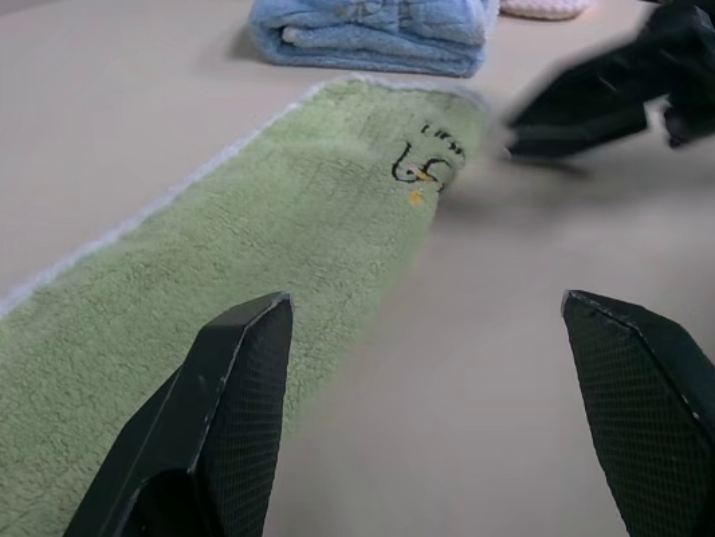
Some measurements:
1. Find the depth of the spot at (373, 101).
28.9 cm
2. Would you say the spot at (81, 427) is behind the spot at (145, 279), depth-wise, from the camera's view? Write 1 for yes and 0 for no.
0
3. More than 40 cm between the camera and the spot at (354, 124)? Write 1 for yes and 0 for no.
0
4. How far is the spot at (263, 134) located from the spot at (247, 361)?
21.6 cm
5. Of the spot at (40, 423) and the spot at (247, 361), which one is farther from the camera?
the spot at (40, 423)
